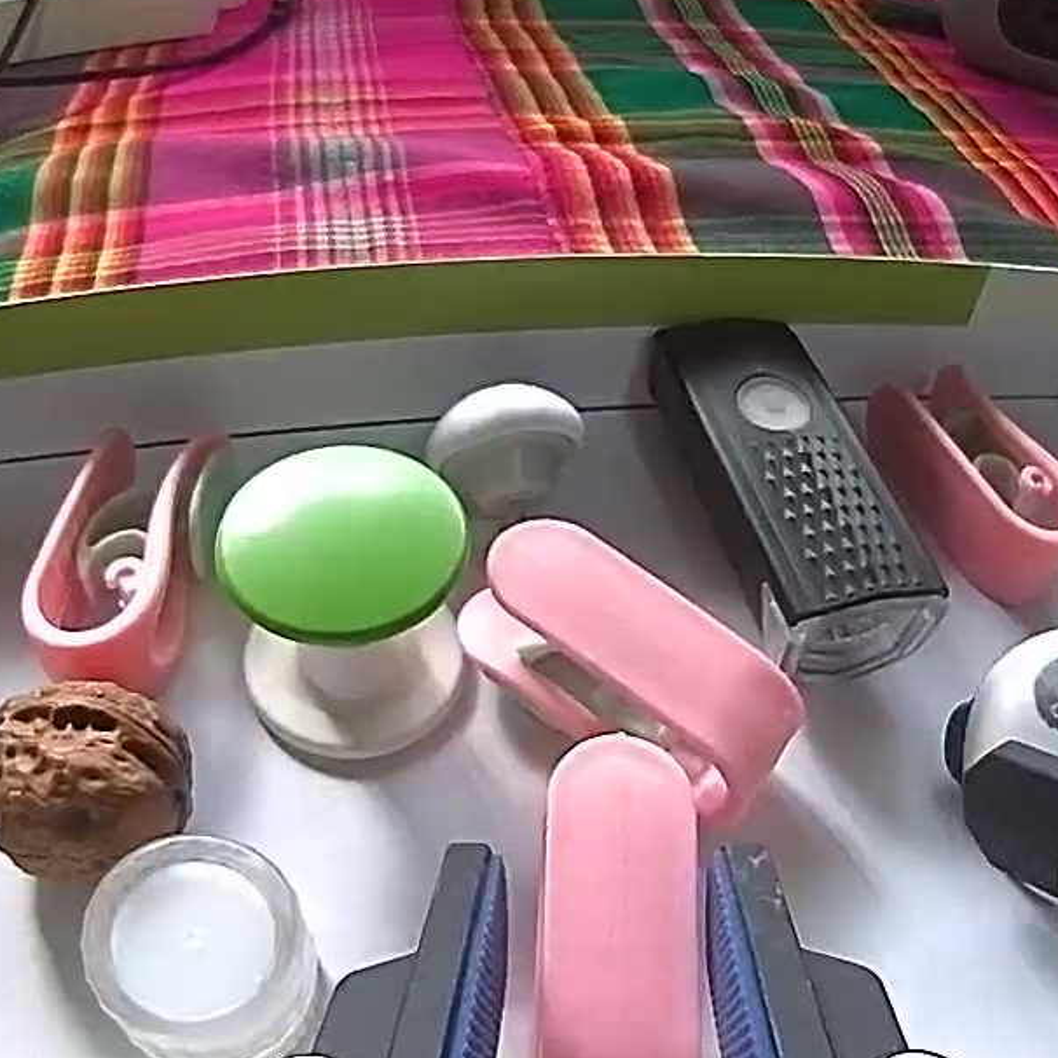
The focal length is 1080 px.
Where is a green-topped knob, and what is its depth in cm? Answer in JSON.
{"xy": [343, 594], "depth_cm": 13.1}
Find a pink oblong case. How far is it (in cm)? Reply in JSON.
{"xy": [617, 952], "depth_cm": 11.3}
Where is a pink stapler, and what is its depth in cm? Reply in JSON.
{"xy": [639, 666], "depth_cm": 13.8}
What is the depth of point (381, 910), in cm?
13.7
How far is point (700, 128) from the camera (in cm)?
28.5
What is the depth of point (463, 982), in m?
0.095
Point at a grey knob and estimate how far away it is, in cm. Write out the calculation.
Pixel: (508, 444)
Endpoints: (471, 391), (547, 498)
Size in the image = sqrt((547 - 471)^2 + (498 - 391)^2) = 131 px
Physical size ≈ 2.2 cm
Depth = focal length * physical size / size in the image = 1080 * 2.2 / 131 = 18.1 cm
